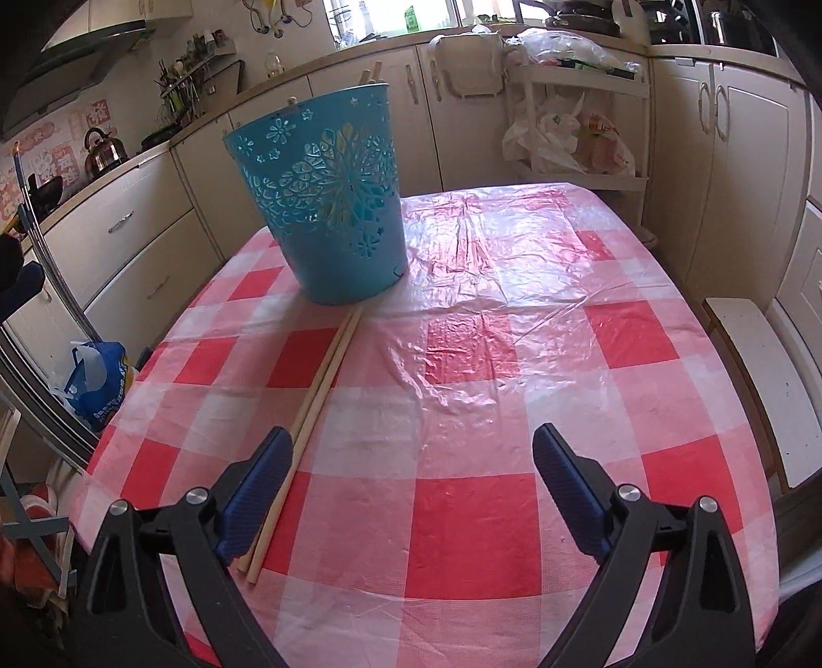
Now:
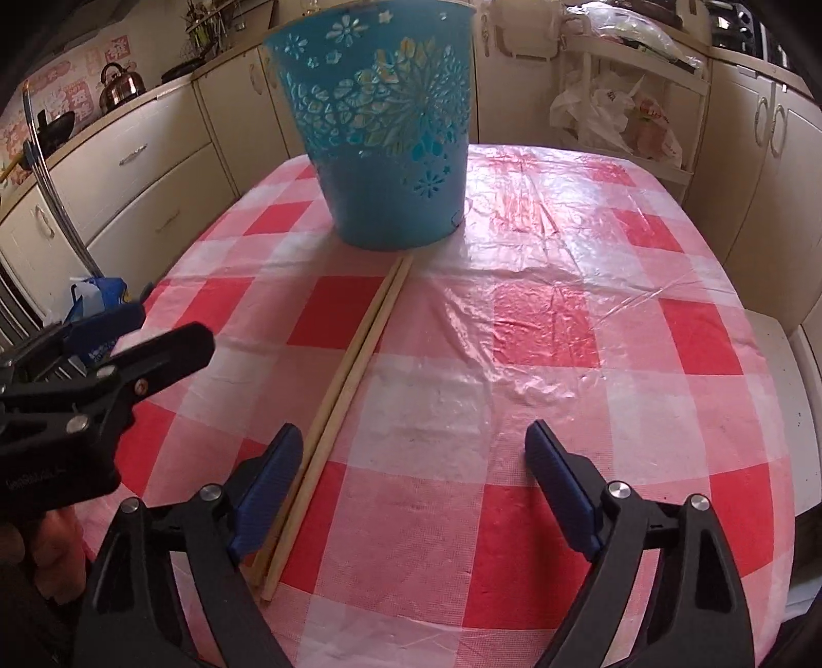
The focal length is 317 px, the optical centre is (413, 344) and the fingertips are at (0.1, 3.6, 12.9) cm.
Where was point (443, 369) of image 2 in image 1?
[384, 394]
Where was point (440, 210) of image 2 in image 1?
[382, 265]
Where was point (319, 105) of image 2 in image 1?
[271, 192]
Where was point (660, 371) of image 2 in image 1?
[582, 370]
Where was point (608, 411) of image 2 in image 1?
[526, 412]
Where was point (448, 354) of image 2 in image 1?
[388, 382]
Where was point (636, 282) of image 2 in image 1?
[562, 297]
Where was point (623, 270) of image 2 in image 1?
[550, 287]
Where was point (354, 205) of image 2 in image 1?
[311, 270]
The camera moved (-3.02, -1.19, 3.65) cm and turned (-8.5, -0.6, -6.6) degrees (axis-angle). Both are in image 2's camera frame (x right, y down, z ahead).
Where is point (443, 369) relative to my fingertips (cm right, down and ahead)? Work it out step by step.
Same point in image 1: (384, 394)
Lens distortion: small
With the camera's turn undone = (384, 394) rotated by (8.5, 0.6, 6.6) degrees = (385, 343)
Shift in x = 385 - 443 = -58 px
Pixels from centre = 385 - 413 = -28 px
Depth = (focal length * move right - pixels from centre * move ahead) / shift = (317 * (-3.02) - (-28) * 3.65) / (-58) = (-957.34 - (-102.2)) / (-58) = -855.14 / (-58) = 14.7 cm
Right of the camera = (x - centre x) * depth / focal length = (443 - 413) * 14.7 / 317 = 1.4 cm
Down from the camera = (y - centre y) * depth / focal length = (369 - 344) * 14.7 / 317 = 1.2 cm
Offset = (right, down, depth) - fingertips = (1.4, 1.2, 14.7) - (0.1, 3.6, 12.9) = (1.3, -2.4, 1.8) cm
Between the fingers? no
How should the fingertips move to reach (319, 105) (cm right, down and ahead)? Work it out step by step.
Same point in image 1: (271, 192)
Lens distortion: too large to triangulate
Depth ~ 12.0 cm
Right of the camera ~ -4.7 cm
Down from the camera ~ -12.0 cm
Offset = (right, down, depth) - fingertips = (-4.7, -12.0, 12.0) - (0.1, 3.6, 12.9) = (-4.8, -15.6, -0.9) cm
Between the fingers? no
